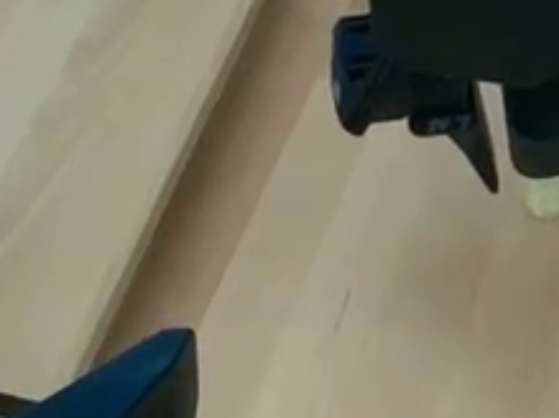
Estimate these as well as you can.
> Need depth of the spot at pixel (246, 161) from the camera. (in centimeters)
51.6 cm
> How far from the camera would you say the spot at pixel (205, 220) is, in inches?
19.8 in
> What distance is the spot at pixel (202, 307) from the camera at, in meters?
0.478 m
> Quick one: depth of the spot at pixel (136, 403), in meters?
0.083 m
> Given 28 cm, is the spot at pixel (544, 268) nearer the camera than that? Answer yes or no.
No
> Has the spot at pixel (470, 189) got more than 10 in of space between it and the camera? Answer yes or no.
Yes
